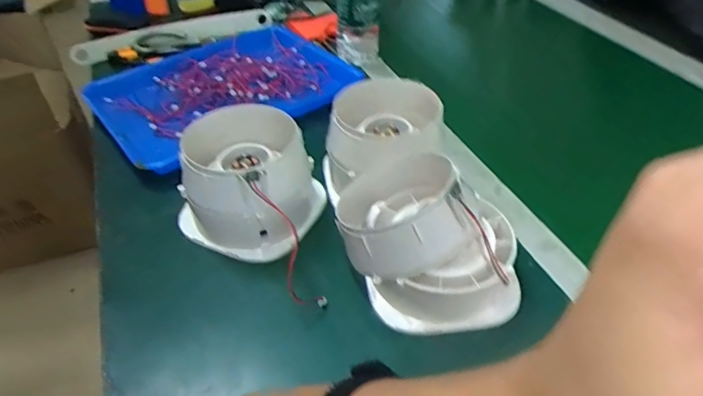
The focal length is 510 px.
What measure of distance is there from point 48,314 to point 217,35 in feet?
3.244

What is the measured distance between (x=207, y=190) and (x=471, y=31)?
1.087 metres

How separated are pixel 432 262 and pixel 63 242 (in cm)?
131.0

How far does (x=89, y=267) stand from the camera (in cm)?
141.6

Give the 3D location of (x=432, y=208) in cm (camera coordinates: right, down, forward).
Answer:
(6.5, 0.8, 40.5)

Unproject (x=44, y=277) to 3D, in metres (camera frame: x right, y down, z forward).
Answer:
(-0.848, 0.221, 1.403)

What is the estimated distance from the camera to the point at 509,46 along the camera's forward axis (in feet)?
4.555

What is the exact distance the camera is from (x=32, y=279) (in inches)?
55.50

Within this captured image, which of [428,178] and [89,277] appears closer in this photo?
[428,178]

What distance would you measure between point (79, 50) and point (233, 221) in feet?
1.713

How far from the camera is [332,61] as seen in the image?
0.803 meters

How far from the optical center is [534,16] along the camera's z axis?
4.339 ft

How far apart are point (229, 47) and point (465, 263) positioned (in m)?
0.547

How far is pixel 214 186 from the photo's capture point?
47.1cm

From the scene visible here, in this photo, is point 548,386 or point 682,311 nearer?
point 682,311

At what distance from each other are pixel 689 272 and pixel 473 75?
142.9 centimetres

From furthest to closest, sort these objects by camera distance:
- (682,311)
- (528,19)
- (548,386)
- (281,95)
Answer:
(528,19)
(281,95)
(548,386)
(682,311)

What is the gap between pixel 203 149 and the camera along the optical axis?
53.4cm

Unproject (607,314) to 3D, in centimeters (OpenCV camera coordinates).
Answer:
(6.1, 2.8, 12.2)

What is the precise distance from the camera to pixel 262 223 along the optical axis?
49.2 cm

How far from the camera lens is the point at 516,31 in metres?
1.354

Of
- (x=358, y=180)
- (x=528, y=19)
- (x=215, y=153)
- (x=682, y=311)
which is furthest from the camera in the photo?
(x=528, y=19)

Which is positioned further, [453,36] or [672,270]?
[453,36]
